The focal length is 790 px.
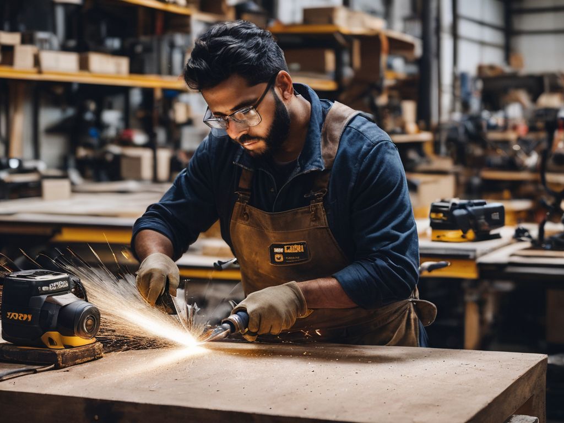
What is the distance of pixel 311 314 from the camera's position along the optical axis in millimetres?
2325

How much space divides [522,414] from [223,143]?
3.83ft

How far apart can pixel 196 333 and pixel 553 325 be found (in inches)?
120

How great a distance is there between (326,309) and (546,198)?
481 cm

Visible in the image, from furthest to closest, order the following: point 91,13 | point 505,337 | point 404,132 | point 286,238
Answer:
1. point 404,132
2. point 91,13
3. point 505,337
4. point 286,238

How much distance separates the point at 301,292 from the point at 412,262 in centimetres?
31

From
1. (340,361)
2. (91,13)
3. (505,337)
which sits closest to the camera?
(340,361)

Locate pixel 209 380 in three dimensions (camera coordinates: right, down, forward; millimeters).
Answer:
(-158, 370, 1734)

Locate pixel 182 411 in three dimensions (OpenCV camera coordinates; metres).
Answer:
(-0.19, 0.39, 1.54)

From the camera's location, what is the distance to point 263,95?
218cm

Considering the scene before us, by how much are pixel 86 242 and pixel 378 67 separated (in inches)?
177

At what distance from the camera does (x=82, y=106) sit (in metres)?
6.25

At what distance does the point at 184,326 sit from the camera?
86.9 inches

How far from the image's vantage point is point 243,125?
220 cm

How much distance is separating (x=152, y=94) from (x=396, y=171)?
489cm

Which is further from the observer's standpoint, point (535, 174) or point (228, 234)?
point (535, 174)

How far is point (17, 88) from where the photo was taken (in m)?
5.75

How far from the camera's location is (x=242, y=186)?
2.36m

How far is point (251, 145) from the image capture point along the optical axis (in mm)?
2239

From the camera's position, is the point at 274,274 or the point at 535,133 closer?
the point at 274,274

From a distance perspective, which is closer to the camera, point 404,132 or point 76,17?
point 76,17

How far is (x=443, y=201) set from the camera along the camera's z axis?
3.80 metres

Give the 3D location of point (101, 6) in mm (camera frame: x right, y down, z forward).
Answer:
(-1468, -1665, 6433)
